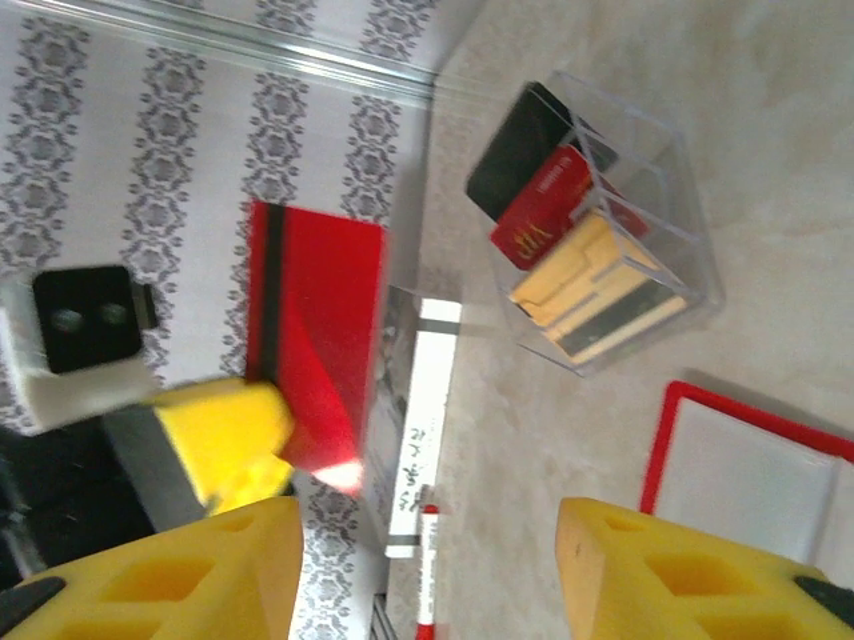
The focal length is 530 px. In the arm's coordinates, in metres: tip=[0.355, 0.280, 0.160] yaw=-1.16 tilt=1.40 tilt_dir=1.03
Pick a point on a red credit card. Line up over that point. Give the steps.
Red credit card: at (314, 335)
Going straight down, the gripper lands: right of the image
Error right in the image: about -0.053 m
Error up in the image: about 0.060 m
Image right, in the arm's axes = (cos(yaw), sin(yaw)) = (cos(-1.16), sin(-1.16)) = (0.399, -0.917)
Image up, in the arm's axes = (-sin(yaw), cos(yaw)) = (0.917, 0.399)
Move = error right * image right + error up * image up = -0.053 * (0.399, -0.917) + 0.060 * (0.917, 0.399) = (0.034, 0.073) m
Goal = tip + move = (0.355, 0.280) + (0.034, 0.073) = (0.389, 0.353) m
Length of the move = sqrt(0.034^2 + 0.073^2) = 0.081 m
Already lined up (within 0.02 m)? 0.081 >= 0.02, so no
